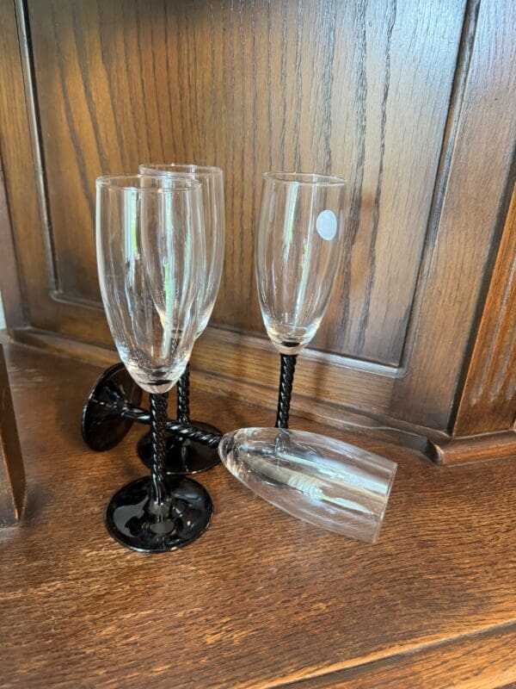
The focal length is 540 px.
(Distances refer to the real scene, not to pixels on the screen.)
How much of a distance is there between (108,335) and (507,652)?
1.76 feet

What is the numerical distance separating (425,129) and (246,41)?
18 centimetres

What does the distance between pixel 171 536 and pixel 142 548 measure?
0.02m

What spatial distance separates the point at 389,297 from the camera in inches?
21.0

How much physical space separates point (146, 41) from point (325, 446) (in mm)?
426

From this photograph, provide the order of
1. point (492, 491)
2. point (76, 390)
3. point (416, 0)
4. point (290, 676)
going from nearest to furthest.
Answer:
point (290, 676) < point (416, 0) < point (492, 491) < point (76, 390)

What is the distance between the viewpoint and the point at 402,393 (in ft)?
1.82

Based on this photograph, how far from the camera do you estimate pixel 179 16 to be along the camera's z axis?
51cm

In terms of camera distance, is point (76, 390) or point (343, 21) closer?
point (343, 21)

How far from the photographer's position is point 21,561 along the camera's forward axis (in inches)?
16.1

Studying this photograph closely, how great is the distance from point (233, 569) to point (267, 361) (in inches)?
10.1

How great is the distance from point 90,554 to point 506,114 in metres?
0.48

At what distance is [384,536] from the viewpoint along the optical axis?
45cm

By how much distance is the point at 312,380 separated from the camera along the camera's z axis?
597 mm

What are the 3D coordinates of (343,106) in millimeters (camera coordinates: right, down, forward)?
(77, -213, 483)

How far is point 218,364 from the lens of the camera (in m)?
0.64

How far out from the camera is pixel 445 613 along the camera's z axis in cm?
38

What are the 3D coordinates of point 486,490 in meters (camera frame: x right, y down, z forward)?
(0.21, 0.14, 0.51)

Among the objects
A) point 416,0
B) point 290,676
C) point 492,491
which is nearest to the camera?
point 290,676

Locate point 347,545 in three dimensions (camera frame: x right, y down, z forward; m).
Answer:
(0.07, 0.16, 0.44)

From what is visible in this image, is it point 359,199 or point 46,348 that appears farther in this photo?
point 46,348

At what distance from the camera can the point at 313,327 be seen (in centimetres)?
50
